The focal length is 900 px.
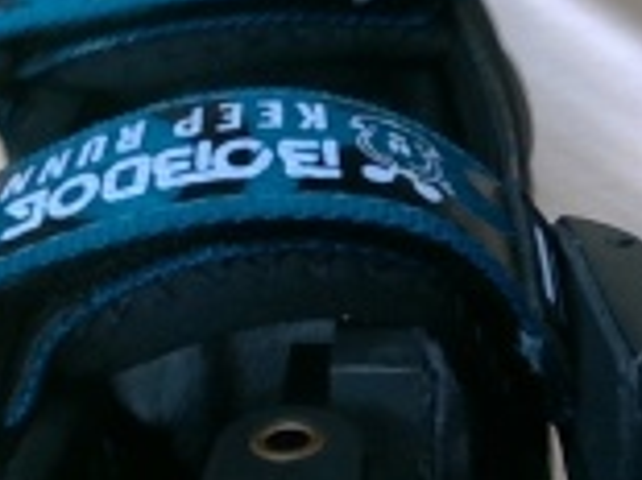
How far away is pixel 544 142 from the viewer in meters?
0.169

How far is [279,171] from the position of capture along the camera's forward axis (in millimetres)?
80

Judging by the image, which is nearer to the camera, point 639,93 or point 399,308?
point 399,308

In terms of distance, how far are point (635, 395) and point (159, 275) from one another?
1.68 inches

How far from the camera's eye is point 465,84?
4.66 inches

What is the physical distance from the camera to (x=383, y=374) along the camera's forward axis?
0.076 metres

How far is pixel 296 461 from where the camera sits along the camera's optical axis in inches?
2.66

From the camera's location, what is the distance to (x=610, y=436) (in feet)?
0.247

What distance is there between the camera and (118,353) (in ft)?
0.276

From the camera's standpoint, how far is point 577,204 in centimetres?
16.7

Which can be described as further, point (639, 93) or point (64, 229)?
point (639, 93)

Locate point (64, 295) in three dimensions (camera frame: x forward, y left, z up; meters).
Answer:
(0.085, 0.023, -0.005)

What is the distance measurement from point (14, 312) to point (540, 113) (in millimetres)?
113

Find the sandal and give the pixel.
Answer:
(200, 175)

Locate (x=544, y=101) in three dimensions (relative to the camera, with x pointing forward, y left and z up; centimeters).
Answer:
(17.0, -4.3, 2.7)

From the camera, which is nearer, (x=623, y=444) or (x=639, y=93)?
(x=623, y=444)

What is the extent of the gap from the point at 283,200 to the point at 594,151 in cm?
10.6
